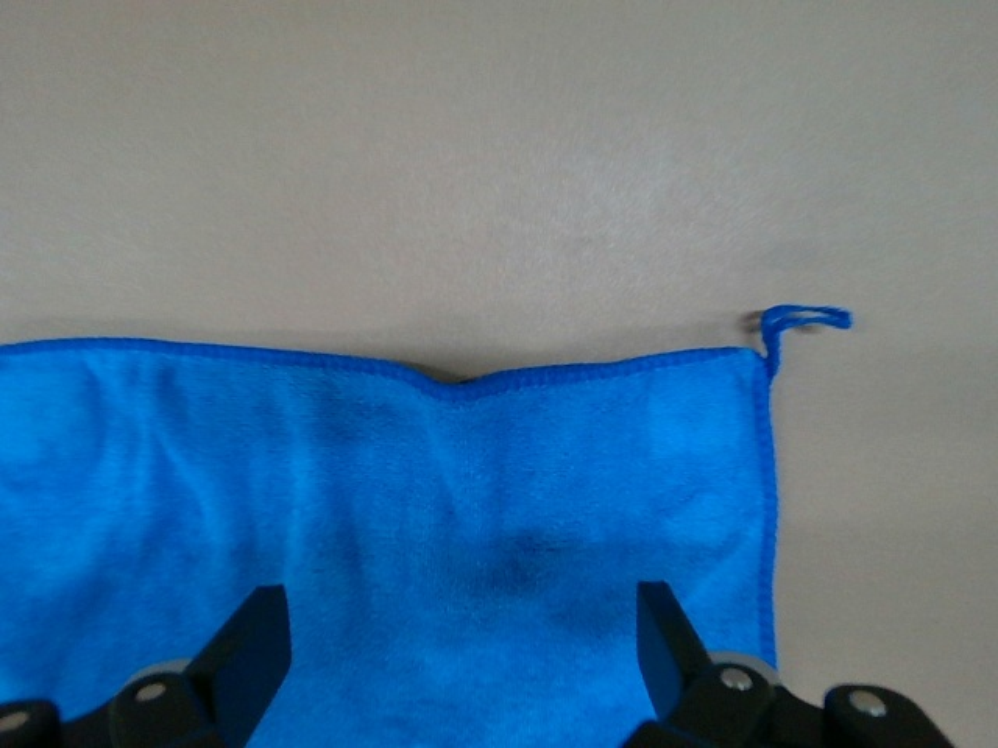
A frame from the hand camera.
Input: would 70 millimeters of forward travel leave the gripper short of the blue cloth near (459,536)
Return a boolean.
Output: false
